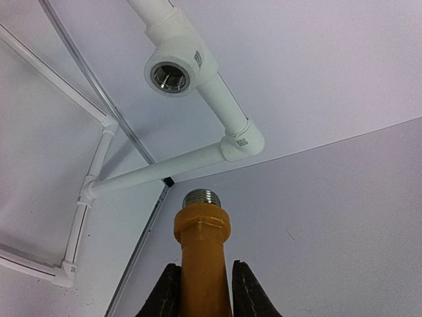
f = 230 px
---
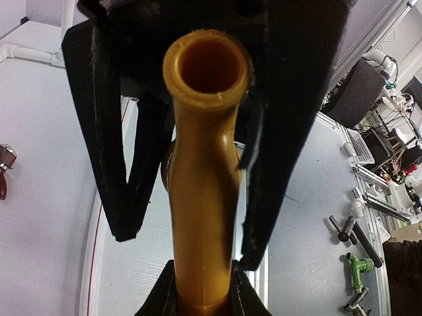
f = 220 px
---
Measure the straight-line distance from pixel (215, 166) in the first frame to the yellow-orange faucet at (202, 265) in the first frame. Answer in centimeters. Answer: 59.5 cm.
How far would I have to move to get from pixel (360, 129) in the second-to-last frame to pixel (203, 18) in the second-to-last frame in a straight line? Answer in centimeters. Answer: 46.2 cm.
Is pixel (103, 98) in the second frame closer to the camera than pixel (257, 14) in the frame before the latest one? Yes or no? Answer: Yes.
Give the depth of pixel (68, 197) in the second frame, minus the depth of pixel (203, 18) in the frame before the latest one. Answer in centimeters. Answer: -12.1 cm.
